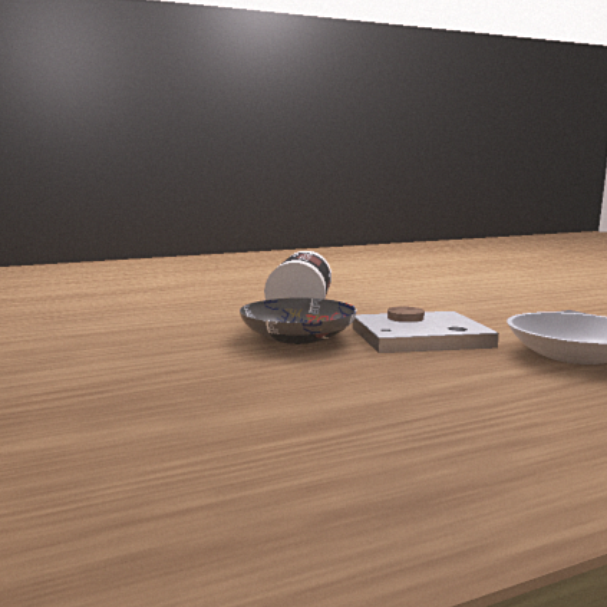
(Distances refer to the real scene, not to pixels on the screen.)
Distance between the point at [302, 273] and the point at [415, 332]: 12cm
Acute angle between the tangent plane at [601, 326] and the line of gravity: 37 degrees
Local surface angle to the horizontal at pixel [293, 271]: 89 degrees
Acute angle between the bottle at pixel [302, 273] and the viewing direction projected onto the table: 7 degrees
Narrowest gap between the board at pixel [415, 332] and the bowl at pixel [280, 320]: 1cm
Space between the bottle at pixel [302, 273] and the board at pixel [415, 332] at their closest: 3cm
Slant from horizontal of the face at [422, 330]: 2 degrees
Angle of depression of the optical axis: 12 degrees
